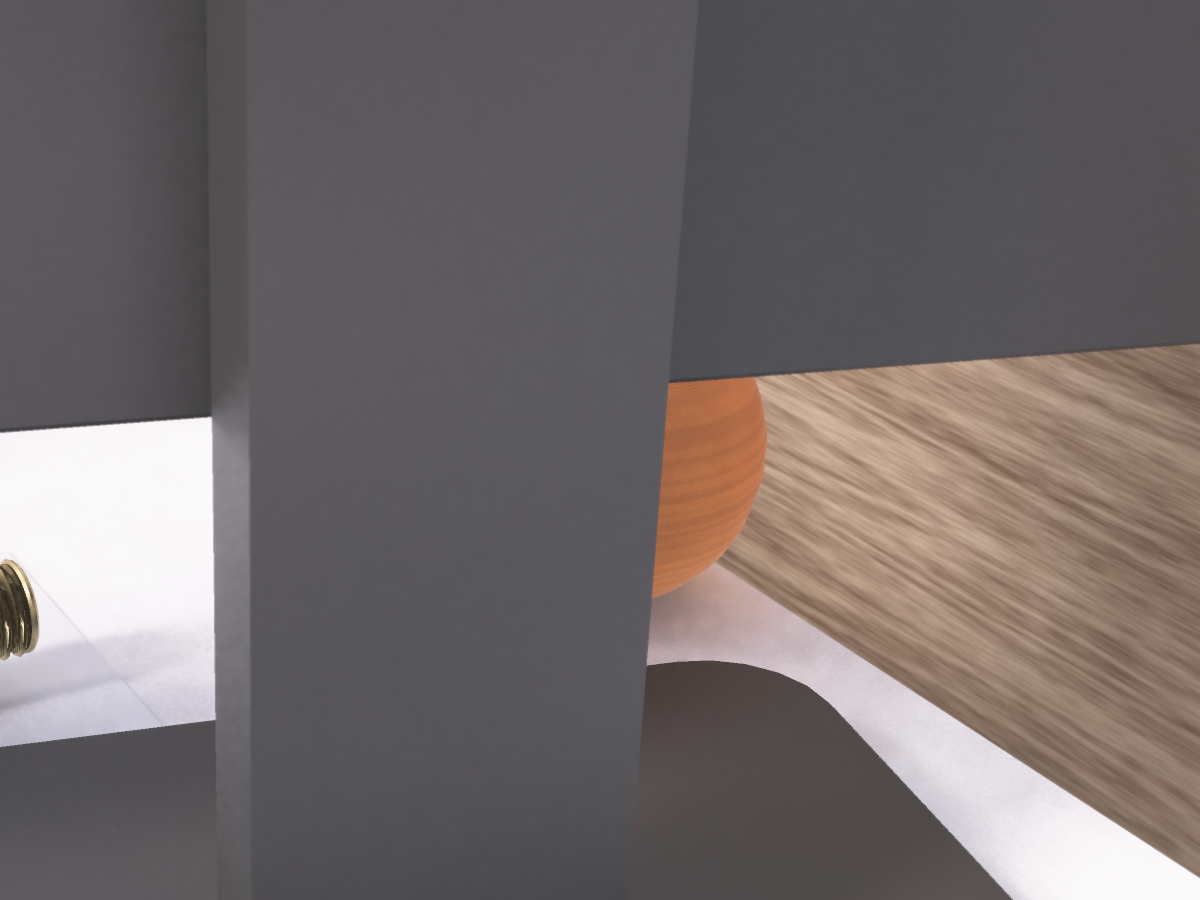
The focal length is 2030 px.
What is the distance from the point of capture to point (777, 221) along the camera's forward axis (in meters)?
0.292

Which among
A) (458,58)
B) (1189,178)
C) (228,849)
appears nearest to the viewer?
(458,58)

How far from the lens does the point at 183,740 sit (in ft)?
1.252

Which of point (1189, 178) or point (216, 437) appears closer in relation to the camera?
point (216, 437)

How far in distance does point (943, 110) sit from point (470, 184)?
84 millimetres

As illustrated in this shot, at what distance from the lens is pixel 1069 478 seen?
2.380 ft

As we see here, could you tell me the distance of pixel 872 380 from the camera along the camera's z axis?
0.807m

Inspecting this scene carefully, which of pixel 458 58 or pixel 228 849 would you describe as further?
pixel 228 849

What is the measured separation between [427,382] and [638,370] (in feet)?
0.093

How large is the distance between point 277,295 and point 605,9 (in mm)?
52

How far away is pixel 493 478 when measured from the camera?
261 millimetres

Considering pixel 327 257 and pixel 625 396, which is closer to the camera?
pixel 327 257

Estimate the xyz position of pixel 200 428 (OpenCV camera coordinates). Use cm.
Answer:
(-10.9, -0.6, 55.3)

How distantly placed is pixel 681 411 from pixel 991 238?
135 millimetres

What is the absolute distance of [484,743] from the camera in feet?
0.904

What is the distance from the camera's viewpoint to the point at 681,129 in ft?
0.825

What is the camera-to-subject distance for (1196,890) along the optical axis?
375mm

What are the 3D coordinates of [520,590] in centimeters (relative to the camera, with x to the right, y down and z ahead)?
(-1.1, 1.9, 26.8)

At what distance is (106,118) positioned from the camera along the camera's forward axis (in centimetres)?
25.3

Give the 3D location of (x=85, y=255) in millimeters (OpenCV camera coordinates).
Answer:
(-65, -25, 258)

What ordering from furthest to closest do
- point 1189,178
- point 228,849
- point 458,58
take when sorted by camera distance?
point 1189,178
point 228,849
point 458,58

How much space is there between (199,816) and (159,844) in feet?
0.035

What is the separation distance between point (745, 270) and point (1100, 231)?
2.35 inches
